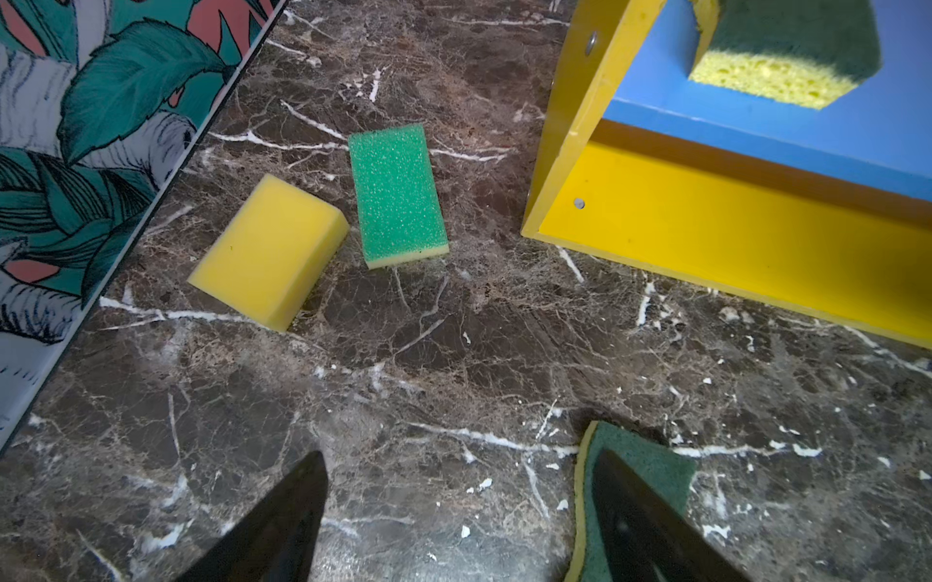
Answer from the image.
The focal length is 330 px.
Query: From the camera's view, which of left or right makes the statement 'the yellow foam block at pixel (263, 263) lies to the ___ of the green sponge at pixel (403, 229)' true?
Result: left
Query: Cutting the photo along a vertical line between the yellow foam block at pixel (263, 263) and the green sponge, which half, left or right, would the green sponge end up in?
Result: right
